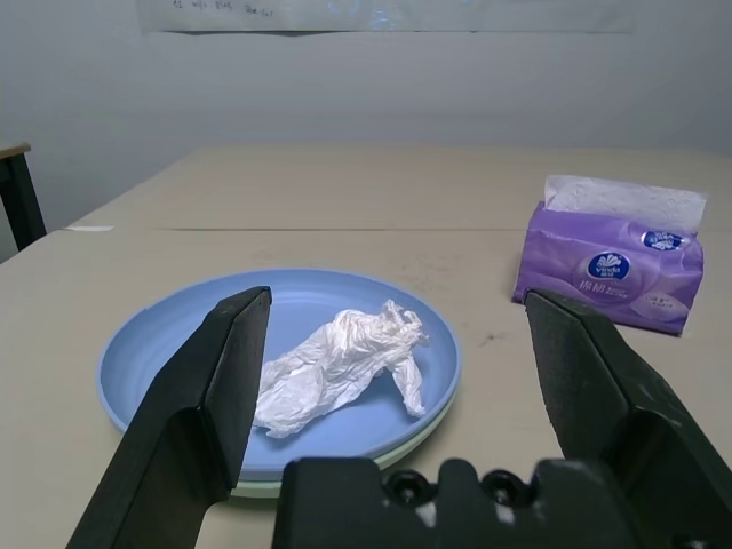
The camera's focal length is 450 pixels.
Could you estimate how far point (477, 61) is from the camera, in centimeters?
141
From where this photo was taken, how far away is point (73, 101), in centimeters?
143
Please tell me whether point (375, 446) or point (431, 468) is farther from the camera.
point (431, 468)
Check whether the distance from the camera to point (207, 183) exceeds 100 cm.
Nope
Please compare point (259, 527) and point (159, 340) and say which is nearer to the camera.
point (259, 527)
